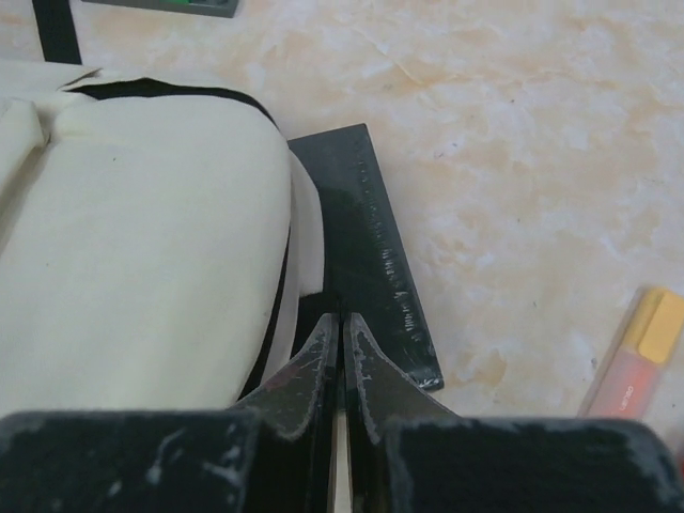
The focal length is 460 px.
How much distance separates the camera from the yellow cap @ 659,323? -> approximately 240mm
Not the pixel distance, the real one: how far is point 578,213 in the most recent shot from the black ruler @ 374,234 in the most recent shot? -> approximately 138mm
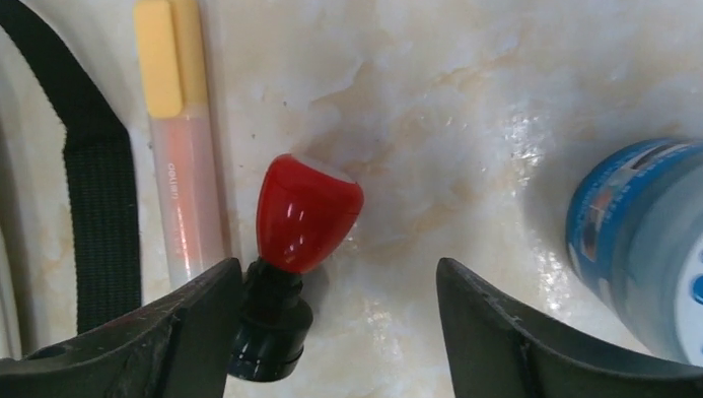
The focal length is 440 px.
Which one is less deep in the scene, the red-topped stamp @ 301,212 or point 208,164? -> the red-topped stamp @ 301,212
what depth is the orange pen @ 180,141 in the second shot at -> approximately 167mm
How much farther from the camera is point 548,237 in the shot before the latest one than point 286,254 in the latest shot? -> 130mm
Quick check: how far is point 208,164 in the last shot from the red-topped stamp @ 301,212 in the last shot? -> approximately 52mm
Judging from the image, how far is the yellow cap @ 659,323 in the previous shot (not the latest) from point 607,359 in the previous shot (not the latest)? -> approximately 33mm
